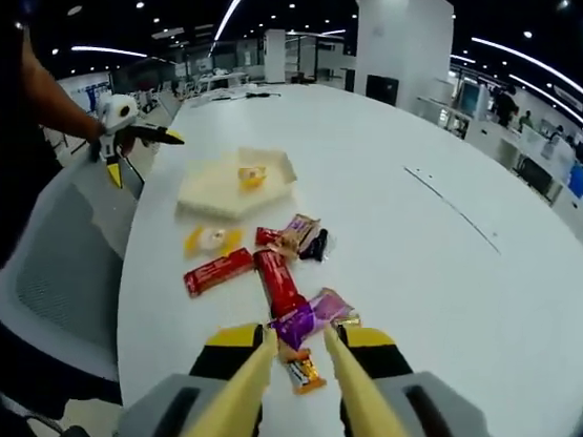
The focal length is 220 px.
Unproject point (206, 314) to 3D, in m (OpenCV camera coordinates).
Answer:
(-0.093, 0.102, 0.210)

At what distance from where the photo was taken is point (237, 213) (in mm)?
302

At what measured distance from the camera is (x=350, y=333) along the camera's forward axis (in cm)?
8.9

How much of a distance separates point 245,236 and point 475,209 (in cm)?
45.6

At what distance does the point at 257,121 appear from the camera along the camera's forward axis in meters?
0.732

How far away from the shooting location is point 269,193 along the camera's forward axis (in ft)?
1.109

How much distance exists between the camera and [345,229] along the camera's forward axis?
1.013ft

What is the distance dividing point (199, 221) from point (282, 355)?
9.24 inches

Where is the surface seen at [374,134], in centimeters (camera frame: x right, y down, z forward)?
(26.0, -26.8, 63.3)

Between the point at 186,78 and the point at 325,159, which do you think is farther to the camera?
the point at 186,78

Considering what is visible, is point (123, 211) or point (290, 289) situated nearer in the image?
point (290, 289)

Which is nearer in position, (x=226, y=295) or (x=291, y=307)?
(x=291, y=307)

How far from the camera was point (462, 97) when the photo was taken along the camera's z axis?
1.588 metres

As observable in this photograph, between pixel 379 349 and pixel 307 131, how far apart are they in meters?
0.638

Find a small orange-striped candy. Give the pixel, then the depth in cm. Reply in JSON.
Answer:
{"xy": [305, 374], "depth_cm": 15.6}

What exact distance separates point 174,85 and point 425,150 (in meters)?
6.834

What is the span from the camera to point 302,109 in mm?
865

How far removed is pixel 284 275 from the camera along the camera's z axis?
0.234m
